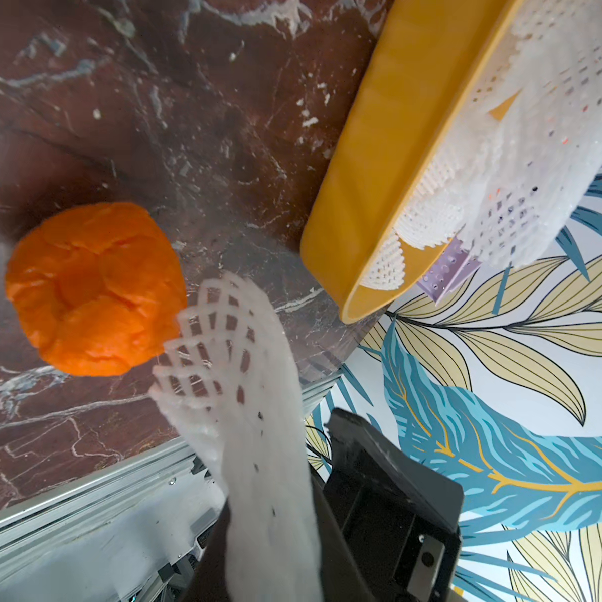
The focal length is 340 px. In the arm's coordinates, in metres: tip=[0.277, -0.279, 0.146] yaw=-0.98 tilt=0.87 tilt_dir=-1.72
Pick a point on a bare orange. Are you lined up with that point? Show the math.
Bare orange: pixel (95, 289)
Spot straight below the gripper: (83, 228)
Gap right in the picture ≈ -0.008 m (as if seen from straight overhead; perspective puts the point's pixel right of the landing spot)
Gap up in the picture ≈ 0.024 m (as if seen from straight overhead; perspective puts the point's pixel below the landing spot)
Picture right, in the arm's axes = (cos(yaw), sin(yaw)) = (cos(-0.98), sin(-0.98)) = (0.557, -0.830)
Picture up, in the arm's axes = (-sin(yaw), cos(yaw)) = (0.830, 0.557)
Move = gap right * picture right + gap up * picture up = -0.008 * (0.557, -0.830) + 0.024 * (0.830, 0.557) = (0.015, 0.020) m
Goal = tip + move = (0.277, -0.279) + (0.015, 0.020) = (0.292, -0.259) m
Distance to move = sqrt(0.015^2 + 0.020^2) = 0.025 m
Lined up (within 0.02 m)? 0.025 >= 0.02, so no
